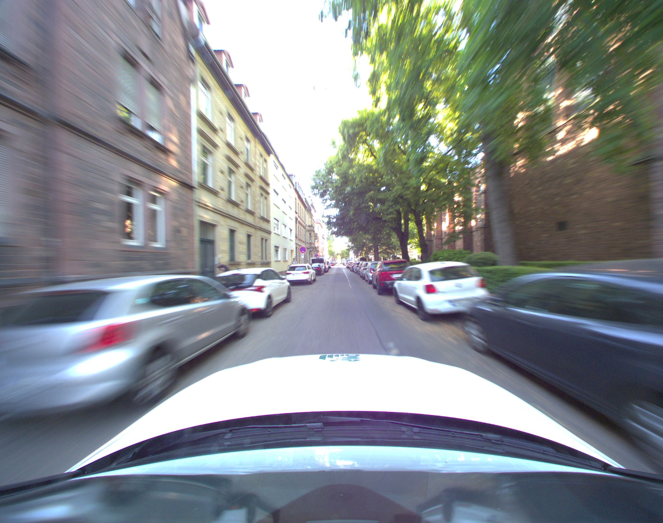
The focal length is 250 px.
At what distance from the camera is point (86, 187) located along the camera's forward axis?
20.0 feet

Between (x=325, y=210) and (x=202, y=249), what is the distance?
20472 mm

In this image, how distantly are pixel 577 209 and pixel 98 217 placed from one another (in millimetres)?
20981

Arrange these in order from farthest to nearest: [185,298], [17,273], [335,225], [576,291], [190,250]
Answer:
[335,225] → [190,250] → [17,273] → [185,298] → [576,291]

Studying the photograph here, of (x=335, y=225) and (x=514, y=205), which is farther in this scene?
(x=335, y=225)

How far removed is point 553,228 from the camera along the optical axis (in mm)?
15328

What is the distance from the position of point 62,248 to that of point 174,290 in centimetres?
452

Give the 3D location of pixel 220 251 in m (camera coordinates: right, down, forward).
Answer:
(-6.21, -0.43, 13.28)

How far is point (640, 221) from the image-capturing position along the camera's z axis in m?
9.94

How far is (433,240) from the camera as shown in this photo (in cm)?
4756

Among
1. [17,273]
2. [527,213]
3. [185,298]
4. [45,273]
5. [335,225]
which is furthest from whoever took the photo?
[335,225]

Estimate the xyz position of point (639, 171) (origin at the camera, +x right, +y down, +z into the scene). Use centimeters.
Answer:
(1216, -351, 993)

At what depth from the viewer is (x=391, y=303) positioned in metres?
8.99

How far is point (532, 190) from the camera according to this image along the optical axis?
1694cm

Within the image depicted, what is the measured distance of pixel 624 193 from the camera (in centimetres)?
1157

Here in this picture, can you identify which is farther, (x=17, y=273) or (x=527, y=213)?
(x=527, y=213)

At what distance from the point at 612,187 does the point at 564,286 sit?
49.1 feet

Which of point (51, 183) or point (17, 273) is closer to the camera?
point (17, 273)

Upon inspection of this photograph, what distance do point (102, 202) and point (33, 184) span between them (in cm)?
131

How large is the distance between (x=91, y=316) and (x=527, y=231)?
2200cm

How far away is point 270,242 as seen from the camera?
2248 centimetres

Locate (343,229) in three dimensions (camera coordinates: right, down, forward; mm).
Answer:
(818, -3502, 28438)

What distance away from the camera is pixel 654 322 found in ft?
5.94
